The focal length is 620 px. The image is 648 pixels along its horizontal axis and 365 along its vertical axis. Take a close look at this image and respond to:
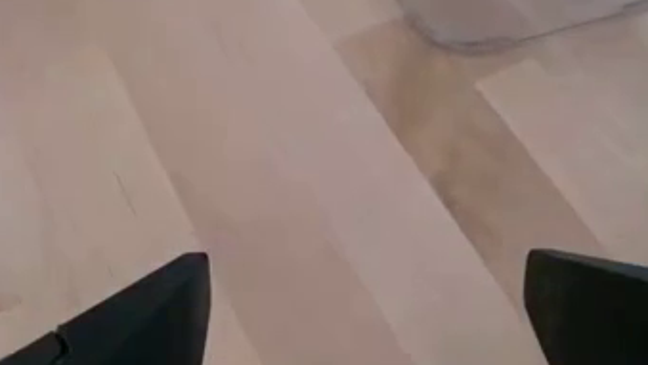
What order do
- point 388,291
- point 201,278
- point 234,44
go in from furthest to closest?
point 234,44
point 388,291
point 201,278

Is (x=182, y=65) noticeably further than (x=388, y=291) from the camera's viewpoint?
Yes

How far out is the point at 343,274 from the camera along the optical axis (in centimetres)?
23.6

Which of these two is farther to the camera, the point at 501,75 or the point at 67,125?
the point at 501,75

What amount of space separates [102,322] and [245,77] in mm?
210

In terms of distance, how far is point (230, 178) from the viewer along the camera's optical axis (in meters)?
0.251

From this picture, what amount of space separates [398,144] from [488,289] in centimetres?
7.1

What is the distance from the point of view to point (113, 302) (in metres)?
0.083

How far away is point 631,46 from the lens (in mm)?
305

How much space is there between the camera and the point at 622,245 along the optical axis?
25.3 centimetres

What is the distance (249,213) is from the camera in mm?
245

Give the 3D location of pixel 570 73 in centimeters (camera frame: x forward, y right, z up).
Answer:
(29.4, 11.6, 5.2)

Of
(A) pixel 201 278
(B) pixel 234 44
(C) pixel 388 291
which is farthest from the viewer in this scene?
(B) pixel 234 44

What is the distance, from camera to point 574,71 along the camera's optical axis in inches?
11.59

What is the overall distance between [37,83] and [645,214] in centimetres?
26.4

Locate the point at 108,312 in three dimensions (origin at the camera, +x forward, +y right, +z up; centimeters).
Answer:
(8.0, -2.8, -1.7)

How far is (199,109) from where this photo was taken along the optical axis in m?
0.266

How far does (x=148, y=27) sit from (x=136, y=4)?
0.051 feet

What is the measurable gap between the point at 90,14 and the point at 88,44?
0.019 meters

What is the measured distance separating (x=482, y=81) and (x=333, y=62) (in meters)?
0.069

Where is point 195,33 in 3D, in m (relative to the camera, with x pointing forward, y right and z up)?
(0.286, -0.059, 0.069)

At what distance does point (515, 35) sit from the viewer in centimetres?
30.2

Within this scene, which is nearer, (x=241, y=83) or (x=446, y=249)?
(x=446, y=249)
